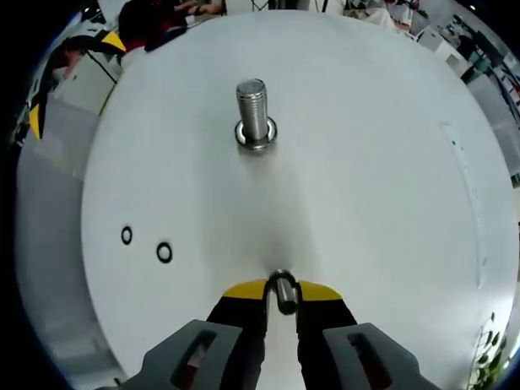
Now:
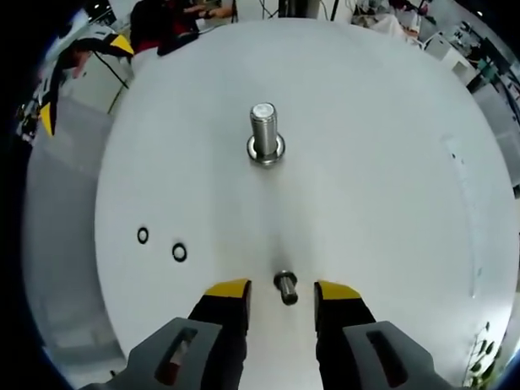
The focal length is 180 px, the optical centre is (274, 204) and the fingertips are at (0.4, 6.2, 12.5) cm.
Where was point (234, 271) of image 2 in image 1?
[225, 272]
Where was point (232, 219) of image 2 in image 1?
[220, 213]
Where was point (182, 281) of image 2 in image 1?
[169, 284]
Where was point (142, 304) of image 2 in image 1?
[130, 309]
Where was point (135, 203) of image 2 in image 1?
[120, 202]
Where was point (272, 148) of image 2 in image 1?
[262, 132]
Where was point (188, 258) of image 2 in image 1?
[174, 258]
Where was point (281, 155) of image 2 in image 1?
[273, 140]
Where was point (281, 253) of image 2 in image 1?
[276, 251]
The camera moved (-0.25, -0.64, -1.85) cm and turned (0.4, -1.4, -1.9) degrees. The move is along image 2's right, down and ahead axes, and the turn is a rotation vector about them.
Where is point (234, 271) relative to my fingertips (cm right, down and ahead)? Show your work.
In image 1: (225, 272)
Lens distortion: small
With the camera's turn undone = (225, 272) rotated by (-0.4, 1.4, 1.9) degrees = (227, 271)
Parallax in x = 227 - 234 = -7 px, too small to triangulate
Estimated depth ~ 15.2 cm
Right of the camera ~ -3.6 cm
Down from the camera ~ 6.1 cm
Offset = (right, down, depth) - fingertips = (-3.6, 6.1, 15.2) - (0.4, 6.2, 12.5) = (-4.0, -0.1, 2.7) cm
Between the fingers? no
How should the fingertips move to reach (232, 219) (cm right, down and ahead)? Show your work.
In image 1: (220, 213)
Lens distortion: small
With the camera's turn undone = (220, 213) rotated by (-0.4, 1.4, 1.9) degrees = (224, 212)
Parallax in x = 224 - 232 = -8 px, too small to triangulate
Estimated depth ~ 16.3 cm
Right of the camera = (x - centre x) * depth / focal length = (232 - 274) * 16.3 / 180 = -3.8 cm
Down from the camera = (y - centre y) * depth / focal length = (219 - 204) * 16.3 / 180 = 1.4 cm
Offset = (right, down, depth) - fingertips = (-3.8, 1.4, 16.3) - (0.4, 6.2, 12.5) = (-4.2, -4.8, 3.8) cm
Between the fingers? no
